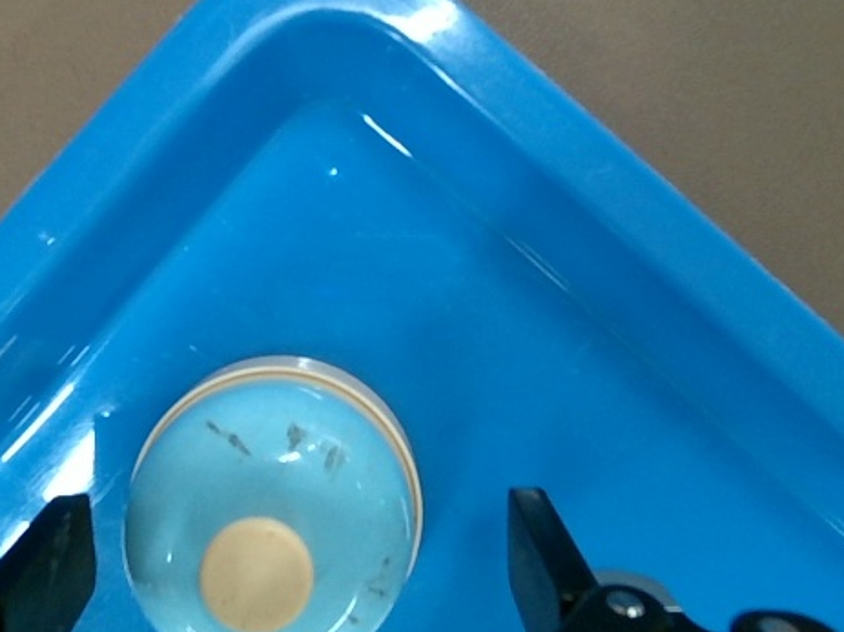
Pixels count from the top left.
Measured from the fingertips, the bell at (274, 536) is 4 centimetres away.
